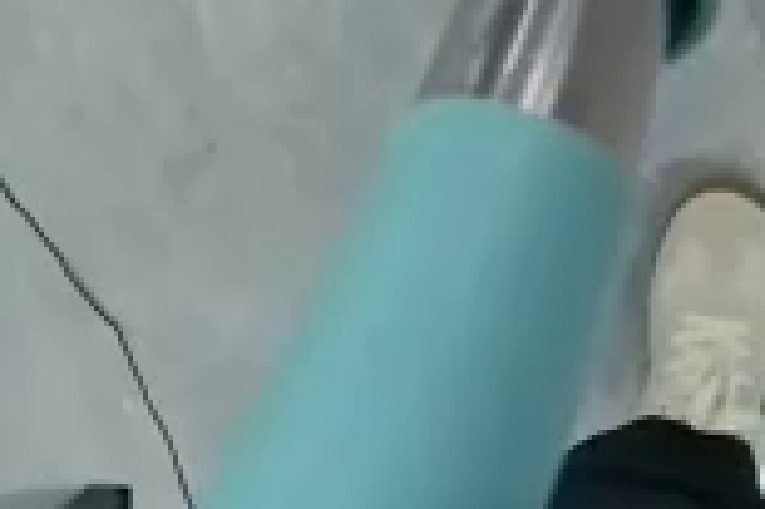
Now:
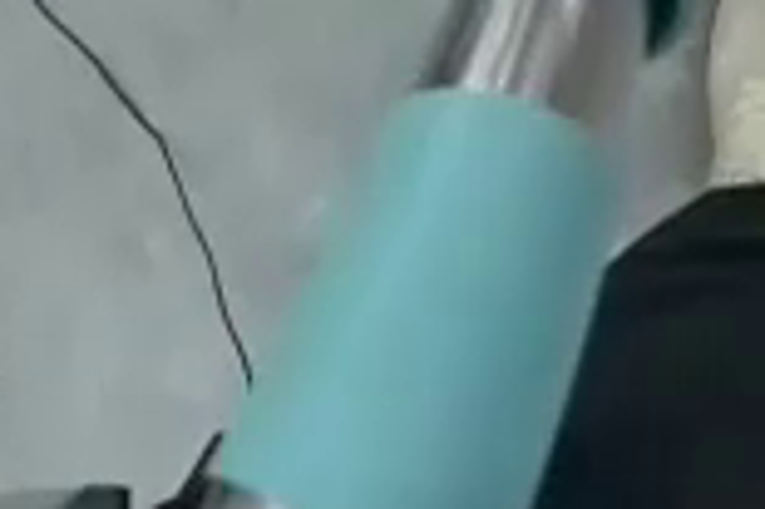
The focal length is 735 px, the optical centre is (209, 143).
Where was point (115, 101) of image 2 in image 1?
[83, 272]
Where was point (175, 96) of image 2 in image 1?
[136, 273]
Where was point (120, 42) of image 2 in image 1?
[82, 216]
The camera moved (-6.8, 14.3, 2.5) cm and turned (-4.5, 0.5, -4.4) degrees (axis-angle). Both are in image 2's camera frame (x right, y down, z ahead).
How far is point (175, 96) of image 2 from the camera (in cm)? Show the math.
In image 1: (136, 273)
Lens distortion: small
Corrected for the turn = (136, 273) rotated by (4.5, -0.5, 4.4) degrees = (123, 208)
Disparity in y = 208 - 96 = 112 px
Pixels from centre = 208 - 143 = 65 px
Depth = (focal length × move down - pixels from centre × move ahead) / disparity = (735 × 14.3 - 65 × 2.5) / 112 = (10510.5 - 162.5) / 112 = 10348 / 112 = 92.4 cm
